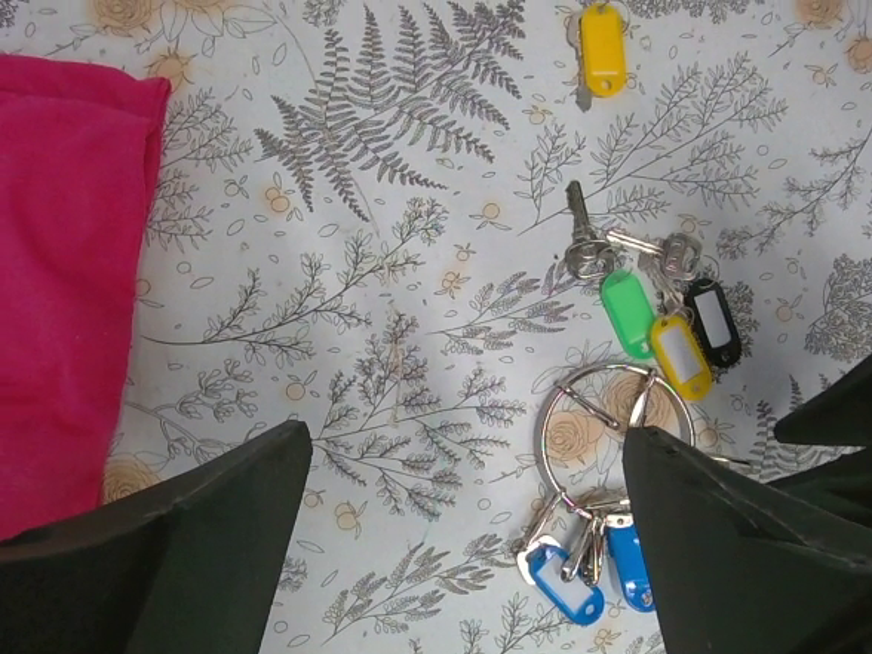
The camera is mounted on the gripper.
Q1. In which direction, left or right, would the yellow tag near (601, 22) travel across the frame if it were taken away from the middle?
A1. right

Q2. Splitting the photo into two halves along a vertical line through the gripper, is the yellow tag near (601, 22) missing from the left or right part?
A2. left

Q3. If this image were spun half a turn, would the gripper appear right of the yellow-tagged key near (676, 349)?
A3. yes

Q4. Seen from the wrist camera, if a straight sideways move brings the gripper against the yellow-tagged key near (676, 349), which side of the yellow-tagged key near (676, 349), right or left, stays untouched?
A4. right

